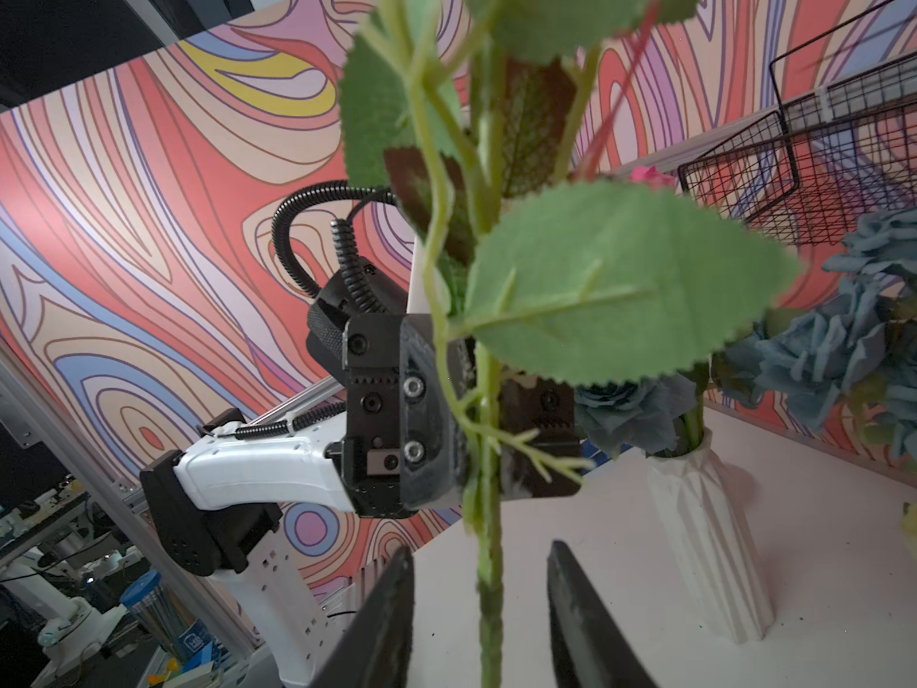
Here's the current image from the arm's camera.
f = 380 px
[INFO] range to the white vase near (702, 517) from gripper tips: 0.377 metres.
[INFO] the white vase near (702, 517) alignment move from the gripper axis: Right by 0.216 metres and down by 0.227 metres.
